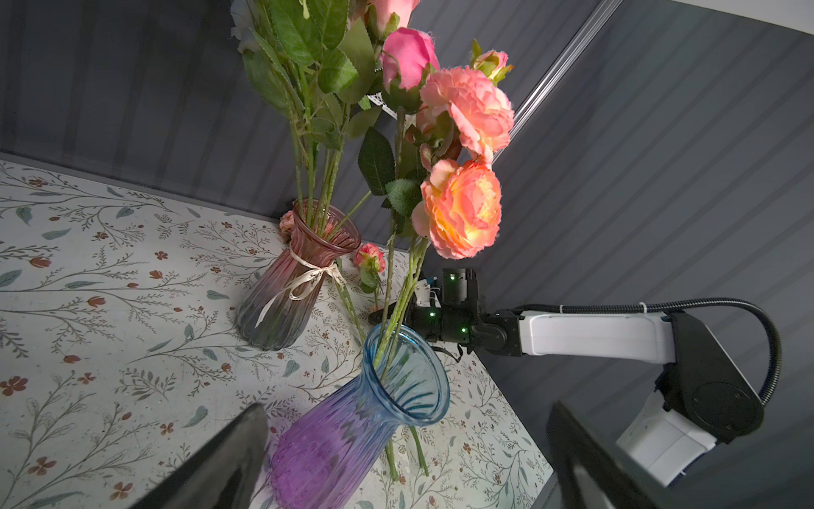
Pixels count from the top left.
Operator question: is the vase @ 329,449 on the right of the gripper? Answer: no
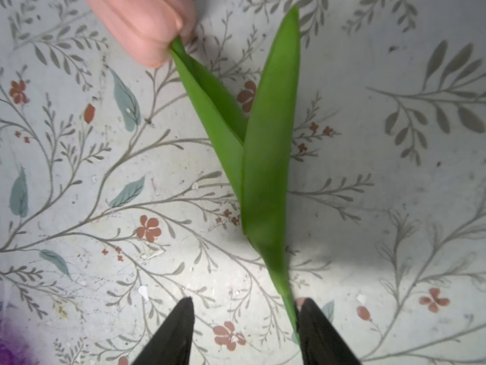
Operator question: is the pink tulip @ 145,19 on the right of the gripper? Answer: no
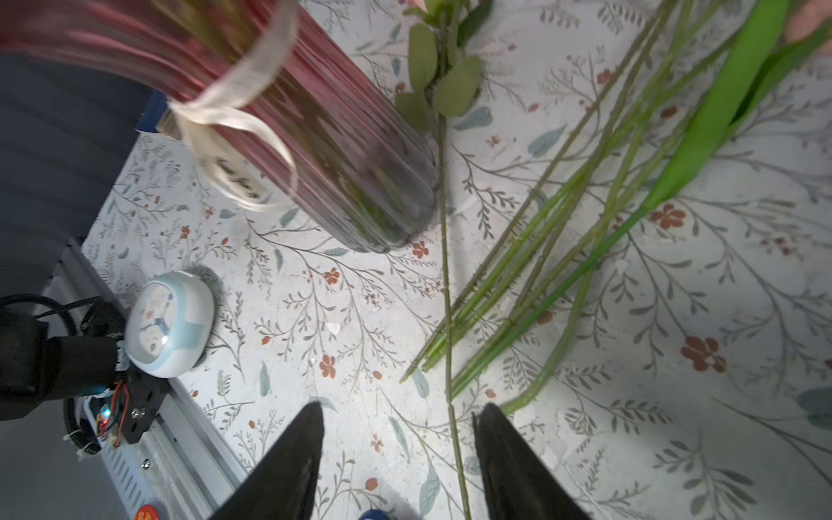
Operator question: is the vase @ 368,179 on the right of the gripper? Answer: no
